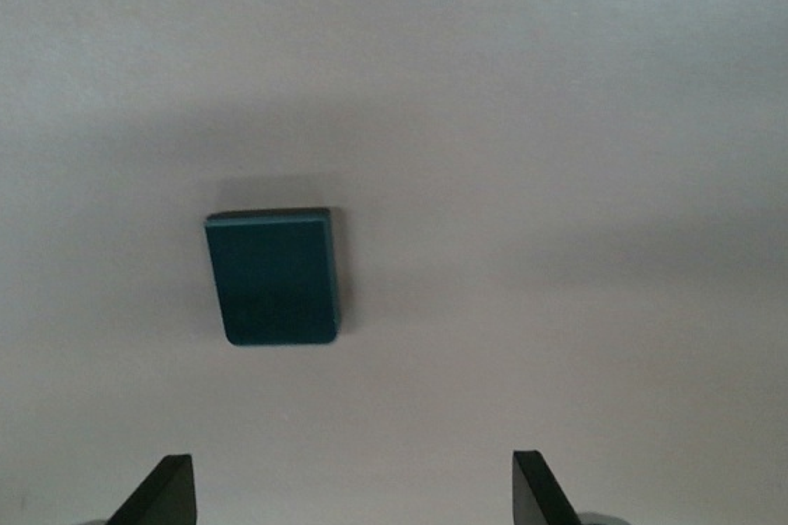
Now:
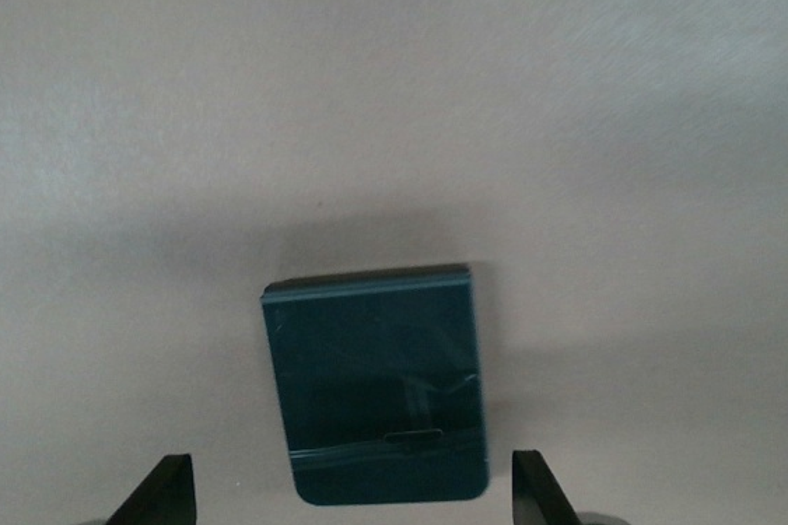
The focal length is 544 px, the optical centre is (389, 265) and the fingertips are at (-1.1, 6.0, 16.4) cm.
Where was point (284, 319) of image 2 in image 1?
[224, 240]
